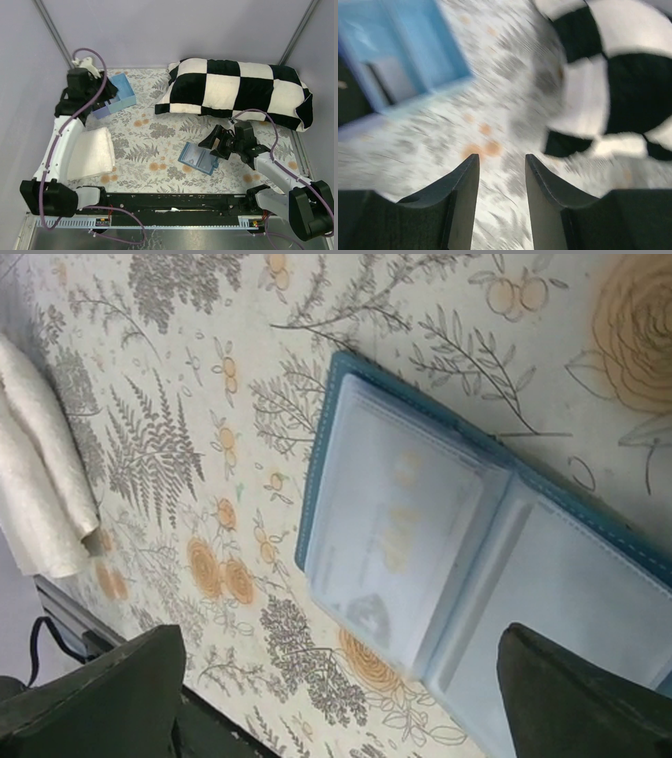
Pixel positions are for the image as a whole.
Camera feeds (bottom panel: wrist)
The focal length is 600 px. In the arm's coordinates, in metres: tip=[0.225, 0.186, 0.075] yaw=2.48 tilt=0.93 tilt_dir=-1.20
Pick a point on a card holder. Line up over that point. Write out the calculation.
Card holder: pixel (495, 555)
Going straight down, the gripper lands at: (488, 562)
Gap right in the picture ≈ 0.003 m
Gap up in the picture ≈ 0.003 m
Picture right, in the arm's axes = (cos(yaw), sin(yaw)) = (cos(2.48), sin(2.48)) = (-0.789, 0.614)
Picture up, in the arm's axes = (-sin(yaw), cos(yaw)) = (-0.614, -0.789)
Move = gap right · picture right + gap up · picture up = 0.003 · (-0.789, 0.614) + 0.003 · (-0.614, -0.789) = (-0.004, -0.001) m
Target = tip + move = (0.225, 0.186) + (-0.004, -0.001) = (0.221, 0.185) m
Distance to move = √((-0.004)² + (-0.001)²) = 0.004 m
Already lined up (within 0.02 m)? 0.004 < 0.02, so yes
